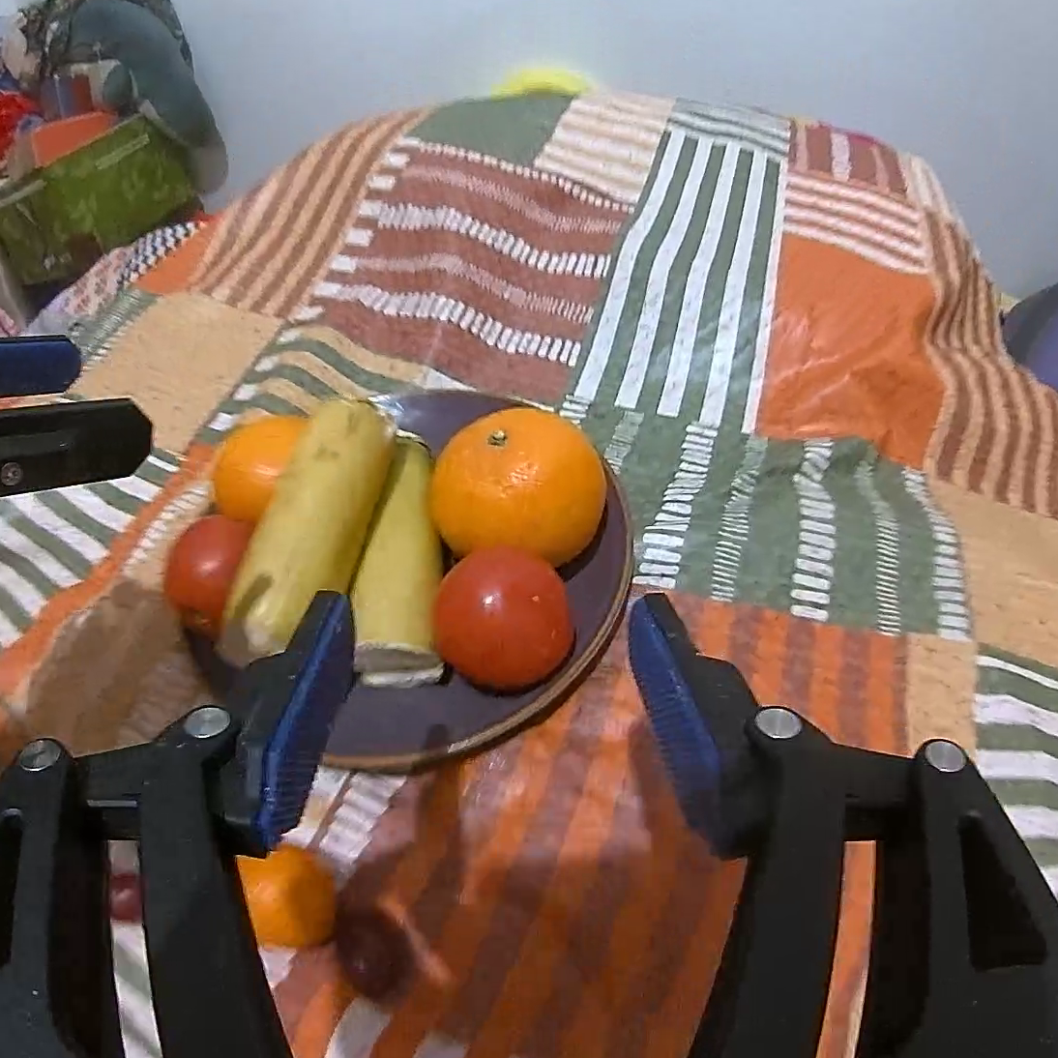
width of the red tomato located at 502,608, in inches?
About 1.7 in

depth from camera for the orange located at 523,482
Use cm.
About 20.8 cm

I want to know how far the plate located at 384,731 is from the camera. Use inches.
About 7.3 in

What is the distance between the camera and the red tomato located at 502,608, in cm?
About 17.8 cm

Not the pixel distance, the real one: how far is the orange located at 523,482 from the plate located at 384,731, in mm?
About 99 mm

